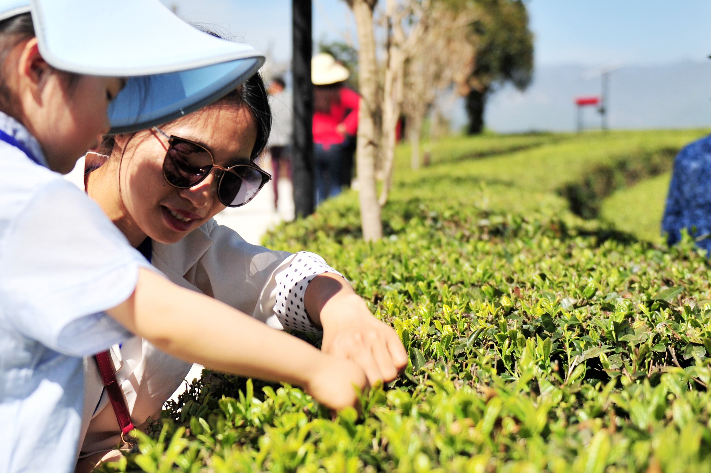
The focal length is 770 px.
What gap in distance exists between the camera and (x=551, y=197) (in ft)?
25.0

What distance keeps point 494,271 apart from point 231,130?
1238 mm

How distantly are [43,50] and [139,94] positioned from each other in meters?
0.59

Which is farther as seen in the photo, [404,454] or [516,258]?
[516,258]

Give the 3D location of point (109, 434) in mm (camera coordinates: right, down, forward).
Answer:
(-677, 546, 2099)

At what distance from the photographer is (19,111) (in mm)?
1462

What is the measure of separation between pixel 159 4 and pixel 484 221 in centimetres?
354

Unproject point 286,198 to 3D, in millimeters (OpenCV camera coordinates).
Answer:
(-1596, -878, 17660)

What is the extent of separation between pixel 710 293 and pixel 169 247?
5.45 feet

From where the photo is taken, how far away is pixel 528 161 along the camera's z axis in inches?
587

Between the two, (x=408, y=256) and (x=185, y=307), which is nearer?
(x=185, y=307)

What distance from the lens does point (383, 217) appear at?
5840mm

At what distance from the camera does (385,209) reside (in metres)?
6.37

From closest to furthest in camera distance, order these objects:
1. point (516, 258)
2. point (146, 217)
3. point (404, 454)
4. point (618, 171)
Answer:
point (404, 454)
point (146, 217)
point (516, 258)
point (618, 171)

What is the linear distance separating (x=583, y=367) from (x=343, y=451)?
0.67 metres

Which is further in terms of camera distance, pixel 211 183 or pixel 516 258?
pixel 516 258

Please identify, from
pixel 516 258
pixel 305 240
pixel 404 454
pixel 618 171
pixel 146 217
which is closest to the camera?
pixel 404 454

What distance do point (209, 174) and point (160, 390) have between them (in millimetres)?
600

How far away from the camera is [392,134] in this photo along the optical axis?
602cm

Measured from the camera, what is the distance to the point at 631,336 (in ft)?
6.17

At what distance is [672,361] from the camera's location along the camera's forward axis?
187 centimetres

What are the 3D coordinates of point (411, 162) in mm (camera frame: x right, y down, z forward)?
(1545, -2070, 21743)

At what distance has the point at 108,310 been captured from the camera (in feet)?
4.19
